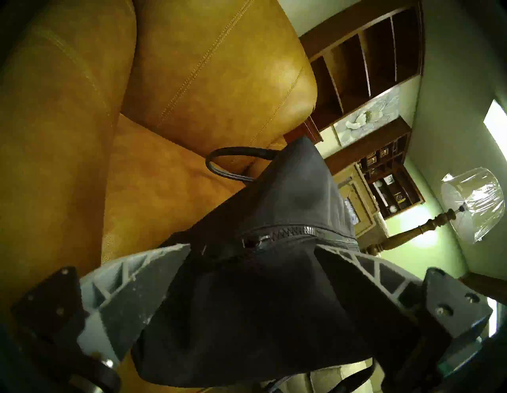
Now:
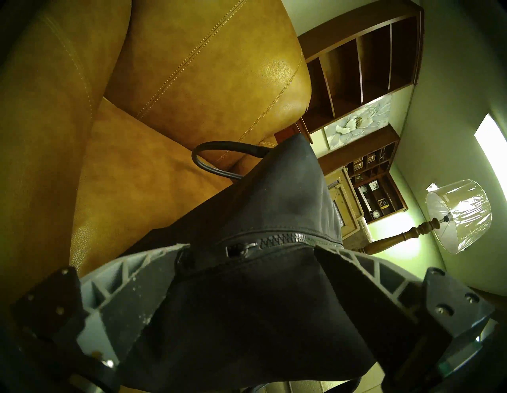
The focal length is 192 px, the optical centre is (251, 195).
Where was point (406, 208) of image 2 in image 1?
[423, 201]
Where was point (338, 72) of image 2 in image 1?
[343, 68]
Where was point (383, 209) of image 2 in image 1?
[400, 203]
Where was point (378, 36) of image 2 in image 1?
[380, 29]
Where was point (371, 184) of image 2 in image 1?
[386, 178]
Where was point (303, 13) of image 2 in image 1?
[303, 13]
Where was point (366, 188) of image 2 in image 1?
[381, 183]
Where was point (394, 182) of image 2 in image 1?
[409, 175]
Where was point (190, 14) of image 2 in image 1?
[194, 27]
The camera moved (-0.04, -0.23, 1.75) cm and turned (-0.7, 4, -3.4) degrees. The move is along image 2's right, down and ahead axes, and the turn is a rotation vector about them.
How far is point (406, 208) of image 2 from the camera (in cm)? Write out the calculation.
In image 1: (423, 201)
Lens distortion: too large to triangulate
Depth by eye ≈ 390.7 cm
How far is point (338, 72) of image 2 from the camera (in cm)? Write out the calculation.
In image 1: (343, 68)
Lens distortion: too large to triangulate
Depth by eye ≈ 178.6 cm
